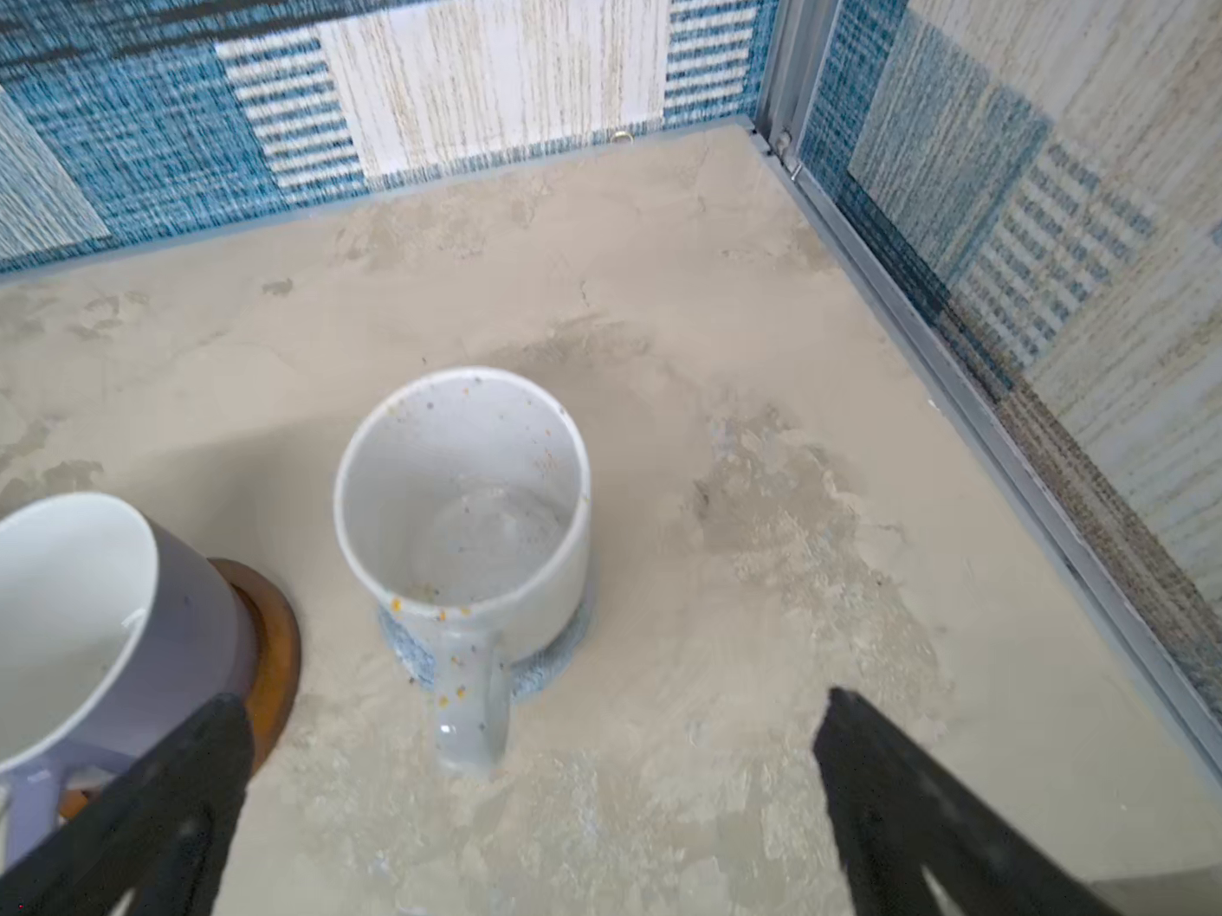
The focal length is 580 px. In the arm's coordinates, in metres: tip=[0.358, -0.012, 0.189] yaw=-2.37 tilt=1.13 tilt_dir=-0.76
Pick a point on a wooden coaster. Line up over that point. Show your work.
Wooden coaster: pixel (272, 637)
Spot straight below the gripper: (579, 832)
Error right in the picture ≈ -0.139 m
Error up in the picture ≈ 0.068 m
Picture right, in the arm's axes = (cos(yaw), sin(yaw)) = (cos(-2.37), sin(-2.37)) = (-0.717, -0.697)
Picture up, in the arm's axes = (-sin(yaw), cos(yaw)) = (0.697, -0.717)
Move = error right × picture right + error up × picture up = -0.139 × (-0.717, -0.697) + 0.068 × (0.697, -0.717) = (0.147, 0.048) m
Goal = tip + move = (0.358, -0.012) + (0.147, 0.048) = (0.505, 0.036) m
Distance to move = √(0.147² + 0.048²) = 0.155 m
Lined up before the move (within 0.02 m)? 0.155 ≥ 0.02, so no
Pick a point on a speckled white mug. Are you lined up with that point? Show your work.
Speckled white mug: pixel (469, 511)
Spot straight below the gripper: (579, 832)
Error right in the picture ≈ -0.048 m
Error up in the picture ≈ 0.121 m
Picture right, in the arm's axes = (cos(yaw), sin(yaw)) = (cos(-2.37), sin(-2.37)) = (-0.717, -0.697)
Picture up, in the arm's axes = (-sin(yaw), cos(yaw)) = (0.697, -0.717)
Move = error right × picture right + error up × picture up = -0.048 × (-0.717, -0.697) + 0.121 × (0.697, -0.717) = (0.119, -0.053) m
Goal = tip + move = (0.358, -0.012) + (0.119, -0.053) = (0.477, -0.065) m
Distance to move = √(0.119² + (-0.053)²) = 0.130 m
Lined up (within 0.02 m)? 0.130 ≥ 0.02, so no
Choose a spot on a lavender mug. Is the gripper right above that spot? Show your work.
Lavender mug: pixel (72, 654)
Spot straight below the gripper: (579, 832)
Error right in the picture ≈ -0.215 m
Error up in the picture ≈ 0.056 m
Picture right, in the arm's axes = (cos(yaw), sin(yaw)) = (cos(-2.37), sin(-2.37)) = (-0.717, -0.697)
Picture up, in the arm's axes = (-sin(yaw), cos(yaw)) = (0.697, -0.717)
Move = error right × picture right + error up × picture up = -0.215 × (-0.717, -0.697) + 0.056 × (0.697, -0.717) = (0.193, 0.110) m
Goal = tip + move = (0.358, -0.012) + (0.193, 0.110) = (0.551, 0.098) m
Distance to move = √(0.193² + 0.110²) = 0.222 m
Lined up (within 0.02 m)? 0.222 ≥ 0.02, so no
